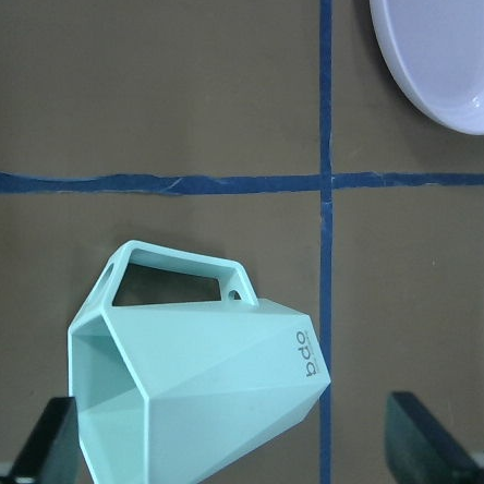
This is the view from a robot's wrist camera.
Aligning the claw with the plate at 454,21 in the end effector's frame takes 179 mm to the right and 181 mm up.
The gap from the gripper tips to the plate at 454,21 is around 344 mm.
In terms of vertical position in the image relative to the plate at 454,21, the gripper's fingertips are further down.
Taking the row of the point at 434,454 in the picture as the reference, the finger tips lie above it.
